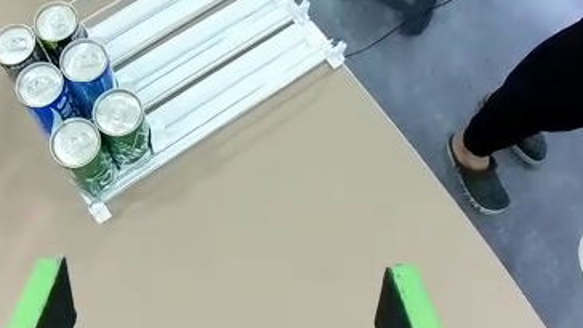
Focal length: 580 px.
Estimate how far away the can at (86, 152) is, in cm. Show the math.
Actual size ~ 4.5 cm
Opposite edges: (67, 170), (100, 140)
Size in pixels = sqrt((100 - 67)**2 + (170 - 140)**2) = 45 px
Depth = focal length * actual size / size in pixels = 580 * 4.5 / 45 = 58.0 cm
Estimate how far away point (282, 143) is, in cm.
71.4
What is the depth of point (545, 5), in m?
1.86
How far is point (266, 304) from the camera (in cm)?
64.4
